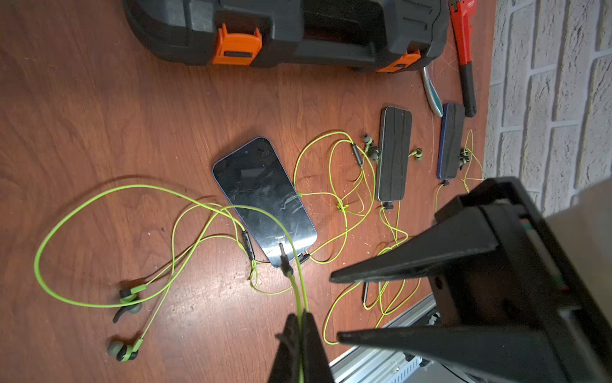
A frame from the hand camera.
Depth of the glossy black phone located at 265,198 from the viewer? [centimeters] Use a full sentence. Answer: Measured from the camera, the glossy black phone located at 265,198 is 25.6 cm away.
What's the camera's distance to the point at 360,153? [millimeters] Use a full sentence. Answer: In this image, the depth of the point at 360,153 is roughly 338 mm.
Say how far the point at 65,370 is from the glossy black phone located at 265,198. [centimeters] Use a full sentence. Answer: The real-world distance between the point at 65,370 and the glossy black phone located at 265,198 is approximately 23.0 cm.
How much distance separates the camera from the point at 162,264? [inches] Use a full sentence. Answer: The distance between the lens and the point at 162,264 is 8.6 in.
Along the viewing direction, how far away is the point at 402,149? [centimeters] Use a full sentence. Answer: Along the camera's viewing axis, the point at 402,149 is 37.8 cm out.
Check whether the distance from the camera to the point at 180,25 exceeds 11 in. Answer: No.
